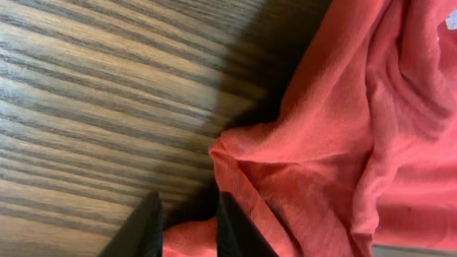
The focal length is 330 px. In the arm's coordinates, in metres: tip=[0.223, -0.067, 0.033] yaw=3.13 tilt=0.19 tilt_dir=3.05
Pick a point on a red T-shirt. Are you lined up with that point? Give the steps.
Red T-shirt: pixel (380, 165)
Spot straight below the gripper: (168, 120)
Offset right in the picture ≈ 0.093 m
Offset up in the picture ≈ -0.023 m
Picture right, in the arm's axes = (cos(yaw), sin(yaw)) = (cos(3.13), sin(3.13)) = (-1.000, 0.012)
Picture up, in the arm's axes = (-sin(yaw), cos(yaw)) = (-0.012, -1.000)
Move = offset right * picture right + offset up * picture up = 0.093 * (-1.000, 0.012) + (-0.023) * (-0.012, -1.000) = (-0.093, 0.024) m
Goal = tip + move = (0.223, -0.067) + (-0.093, 0.024) = (0.130, -0.043) m
Length of the move = sqrt((-0.093)^2 + 0.024^2) = 0.096 m
Lined up (within 0.02 m)? 0.096 >= 0.02, so no
